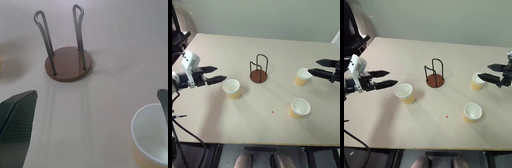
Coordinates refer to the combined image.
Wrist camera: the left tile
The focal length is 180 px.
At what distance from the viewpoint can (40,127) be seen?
29.9 centimetres

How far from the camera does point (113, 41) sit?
0.43m

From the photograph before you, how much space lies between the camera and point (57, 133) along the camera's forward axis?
0.954ft

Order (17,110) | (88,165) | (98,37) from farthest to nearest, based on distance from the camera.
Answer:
(98,37)
(88,165)
(17,110)

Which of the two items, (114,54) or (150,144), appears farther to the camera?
(114,54)

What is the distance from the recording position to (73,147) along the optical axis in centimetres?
27.5

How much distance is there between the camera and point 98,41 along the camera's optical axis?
0.44 meters

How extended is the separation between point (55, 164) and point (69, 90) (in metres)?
0.14

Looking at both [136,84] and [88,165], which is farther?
[136,84]

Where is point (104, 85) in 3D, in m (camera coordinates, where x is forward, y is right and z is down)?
(0.350, 0.040, 0.004)

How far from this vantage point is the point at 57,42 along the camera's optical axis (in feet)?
1.46

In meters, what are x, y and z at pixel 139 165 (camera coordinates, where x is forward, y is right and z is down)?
(0.243, 0.076, 0.112)

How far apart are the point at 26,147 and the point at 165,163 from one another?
159mm

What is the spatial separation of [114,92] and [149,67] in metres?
0.10

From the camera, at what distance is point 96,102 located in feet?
1.07

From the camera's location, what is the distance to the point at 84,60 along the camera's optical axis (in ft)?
1.21

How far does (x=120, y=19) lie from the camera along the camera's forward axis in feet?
1.64

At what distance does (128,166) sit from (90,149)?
60mm

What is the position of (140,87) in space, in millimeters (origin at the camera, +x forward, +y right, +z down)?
(343, 109, 7)

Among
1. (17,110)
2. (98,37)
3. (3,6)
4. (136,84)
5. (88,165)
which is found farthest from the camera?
(3,6)

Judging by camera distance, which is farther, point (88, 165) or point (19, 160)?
point (88, 165)

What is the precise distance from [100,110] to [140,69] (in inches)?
5.27

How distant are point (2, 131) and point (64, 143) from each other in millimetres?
231
